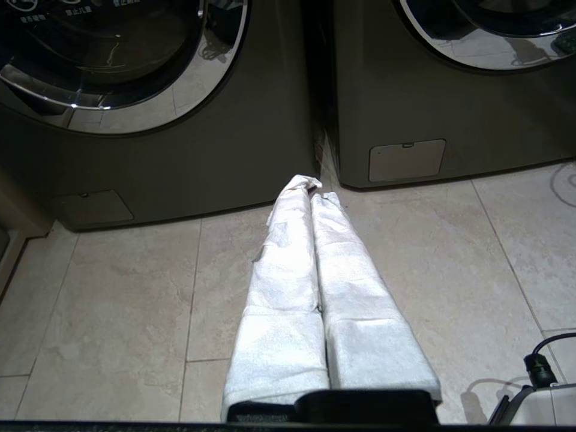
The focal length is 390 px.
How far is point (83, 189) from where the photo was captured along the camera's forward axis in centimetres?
87.4

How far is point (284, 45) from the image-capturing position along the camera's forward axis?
687mm

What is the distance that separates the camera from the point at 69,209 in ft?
3.037

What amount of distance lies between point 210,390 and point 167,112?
20.73 inches

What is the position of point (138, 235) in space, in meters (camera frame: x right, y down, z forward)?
(-0.380, 0.049, 0.989)

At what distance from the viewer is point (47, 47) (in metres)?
0.628

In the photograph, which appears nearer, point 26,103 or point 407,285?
point 26,103

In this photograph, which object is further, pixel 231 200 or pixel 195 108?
pixel 231 200

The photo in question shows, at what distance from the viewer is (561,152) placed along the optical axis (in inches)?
36.56

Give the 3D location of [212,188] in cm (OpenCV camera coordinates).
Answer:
(-17.5, -6.5, 91.3)

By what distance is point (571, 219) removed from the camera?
0.865 m

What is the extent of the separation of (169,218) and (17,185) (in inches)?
13.69

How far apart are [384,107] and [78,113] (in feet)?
1.877

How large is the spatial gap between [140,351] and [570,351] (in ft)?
2.626

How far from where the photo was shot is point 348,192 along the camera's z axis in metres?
0.990

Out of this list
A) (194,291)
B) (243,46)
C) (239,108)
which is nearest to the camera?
(243,46)

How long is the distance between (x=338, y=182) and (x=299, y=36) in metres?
0.408

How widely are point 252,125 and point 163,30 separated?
239 mm

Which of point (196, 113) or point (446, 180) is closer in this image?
point (196, 113)

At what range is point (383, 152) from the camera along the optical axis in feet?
2.881

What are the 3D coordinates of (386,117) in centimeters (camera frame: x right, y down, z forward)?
(19.5, -19.8, 80.6)

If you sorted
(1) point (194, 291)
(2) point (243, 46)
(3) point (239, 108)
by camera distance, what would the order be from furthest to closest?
(1) point (194, 291), (3) point (239, 108), (2) point (243, 46)

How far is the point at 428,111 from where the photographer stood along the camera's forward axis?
79.8cm
